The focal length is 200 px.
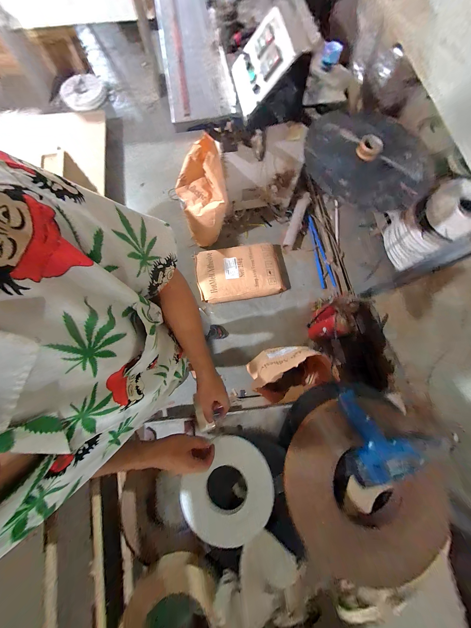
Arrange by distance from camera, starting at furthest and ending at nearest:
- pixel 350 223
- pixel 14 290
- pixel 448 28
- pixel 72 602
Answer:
1. pixel 350 223
2. pixel 448 28
3. pixel 72 602
4. pixel 14 290

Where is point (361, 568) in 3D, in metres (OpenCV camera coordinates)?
(0.308, 0.625, 0.488)

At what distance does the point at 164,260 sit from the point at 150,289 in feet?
0.164

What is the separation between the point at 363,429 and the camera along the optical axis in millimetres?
503

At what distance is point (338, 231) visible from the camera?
1.764 metres

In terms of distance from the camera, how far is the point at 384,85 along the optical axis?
1.411m

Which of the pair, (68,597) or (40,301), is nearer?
(40,301)

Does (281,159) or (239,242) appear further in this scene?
(239,242)

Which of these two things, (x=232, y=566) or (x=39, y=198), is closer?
(x=39, y=198)

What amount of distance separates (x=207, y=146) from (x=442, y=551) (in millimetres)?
1866

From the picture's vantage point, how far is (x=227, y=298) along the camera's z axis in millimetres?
1531

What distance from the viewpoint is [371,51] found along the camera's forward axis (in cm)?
129.7

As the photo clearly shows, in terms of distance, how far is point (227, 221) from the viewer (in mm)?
1729

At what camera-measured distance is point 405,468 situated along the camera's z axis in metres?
0.437

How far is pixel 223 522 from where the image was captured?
0.526 metres

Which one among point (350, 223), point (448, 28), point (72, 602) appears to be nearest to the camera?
point (72, 602)

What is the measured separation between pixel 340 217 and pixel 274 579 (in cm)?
212.0

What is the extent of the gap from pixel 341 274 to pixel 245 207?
960 mm

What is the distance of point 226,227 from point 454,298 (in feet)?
5.137

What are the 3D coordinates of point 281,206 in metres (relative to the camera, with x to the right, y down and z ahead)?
(0.383, -0.904, 1.664)

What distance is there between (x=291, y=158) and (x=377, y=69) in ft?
2.966

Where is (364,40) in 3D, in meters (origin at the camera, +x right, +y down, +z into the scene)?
(0.815, -1.730, 1.256)

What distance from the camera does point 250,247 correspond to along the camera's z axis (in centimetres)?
155.1
